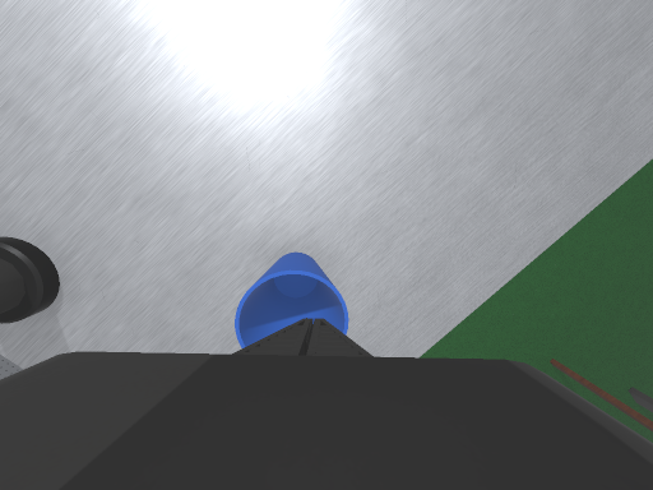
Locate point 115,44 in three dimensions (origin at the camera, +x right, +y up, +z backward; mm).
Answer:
(-202, 193, -225)

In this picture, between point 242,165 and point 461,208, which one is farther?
point 461,208

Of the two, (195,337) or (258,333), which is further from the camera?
(195,337)

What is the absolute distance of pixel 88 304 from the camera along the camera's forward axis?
269 mm

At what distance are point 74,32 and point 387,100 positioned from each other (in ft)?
1.012

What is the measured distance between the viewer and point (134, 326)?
0.917 ft

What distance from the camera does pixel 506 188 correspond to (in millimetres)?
295

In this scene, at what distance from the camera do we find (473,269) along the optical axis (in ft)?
1.025

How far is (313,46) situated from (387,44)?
0.259ft

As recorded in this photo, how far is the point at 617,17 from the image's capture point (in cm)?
26.9

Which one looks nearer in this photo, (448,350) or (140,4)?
(140,4)

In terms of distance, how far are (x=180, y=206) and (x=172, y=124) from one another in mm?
83

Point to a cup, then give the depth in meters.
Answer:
(288, 300), 0.280 meters

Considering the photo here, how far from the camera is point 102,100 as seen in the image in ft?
0.764

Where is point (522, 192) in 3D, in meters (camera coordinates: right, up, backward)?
(0.248, 0.067, -0.298)

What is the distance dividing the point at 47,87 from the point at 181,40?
136 mm

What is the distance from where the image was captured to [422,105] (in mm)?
266

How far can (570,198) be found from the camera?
1.008 ft
